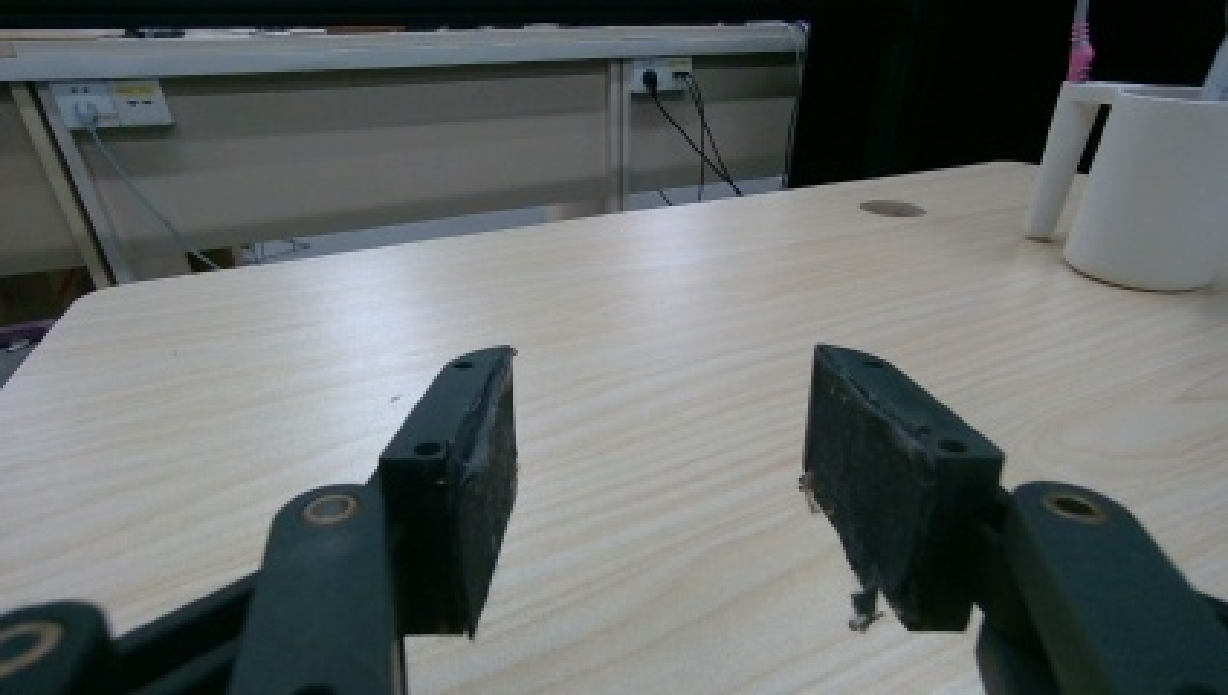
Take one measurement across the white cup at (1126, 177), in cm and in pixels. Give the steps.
Real span ≈ 10.5 cm
Edge pixels: (1126, 85), (1126, 285)
Apparent span = 285 - 85 = 200 px
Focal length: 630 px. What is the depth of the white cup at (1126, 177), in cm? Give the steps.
Depth = focal length * real span / apparent span = 630 * 10.5 / 200 = 33.1 cm
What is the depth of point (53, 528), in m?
0.192
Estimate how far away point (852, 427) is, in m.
0.090
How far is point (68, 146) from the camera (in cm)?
117.8
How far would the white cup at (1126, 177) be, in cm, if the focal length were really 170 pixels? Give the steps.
Depth = focal length * real span / apparent span = 170 * 10.5 / 200 = 8.9 cm
